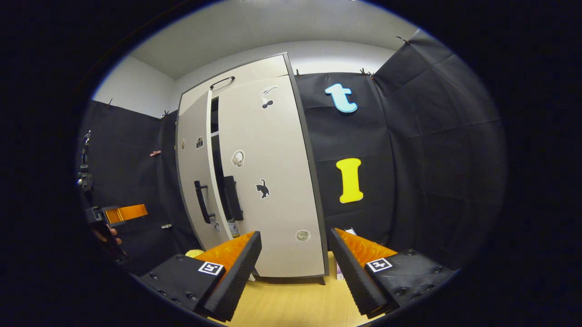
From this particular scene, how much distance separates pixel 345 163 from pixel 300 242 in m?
0.569

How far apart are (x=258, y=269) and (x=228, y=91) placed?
708mm

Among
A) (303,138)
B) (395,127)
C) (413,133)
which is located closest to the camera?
(303,138)

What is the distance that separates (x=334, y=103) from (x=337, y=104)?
0.015 meters

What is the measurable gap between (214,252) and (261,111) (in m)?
0.391

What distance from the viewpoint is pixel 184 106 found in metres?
0.453

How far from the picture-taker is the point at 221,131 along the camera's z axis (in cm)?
38.4

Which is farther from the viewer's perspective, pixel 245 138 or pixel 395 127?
pixel 395 127

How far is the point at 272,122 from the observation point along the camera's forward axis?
1.237ft

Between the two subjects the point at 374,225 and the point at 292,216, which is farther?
the point at 374,225

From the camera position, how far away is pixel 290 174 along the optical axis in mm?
375

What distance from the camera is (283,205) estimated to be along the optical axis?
0.375 metres

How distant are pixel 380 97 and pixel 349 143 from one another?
20.48 inches

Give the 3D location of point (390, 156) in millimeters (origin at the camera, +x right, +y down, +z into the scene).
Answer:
(645, -75, 788)

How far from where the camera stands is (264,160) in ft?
1.236

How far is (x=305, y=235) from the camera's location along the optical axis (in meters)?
0.376

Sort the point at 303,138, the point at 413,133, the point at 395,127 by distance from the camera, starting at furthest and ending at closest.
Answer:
the point at 395,127 → the point at 413,133 → the point at 303,138

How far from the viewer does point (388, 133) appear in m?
0.793

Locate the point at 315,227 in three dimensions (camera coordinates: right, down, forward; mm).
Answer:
(68, 194, 375)

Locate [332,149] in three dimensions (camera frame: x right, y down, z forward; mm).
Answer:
(231, -114, 795)

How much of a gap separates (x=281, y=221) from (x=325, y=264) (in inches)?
9.79

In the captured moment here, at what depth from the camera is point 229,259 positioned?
0.263ft

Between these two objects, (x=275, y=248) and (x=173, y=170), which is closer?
(x=275, y=248)
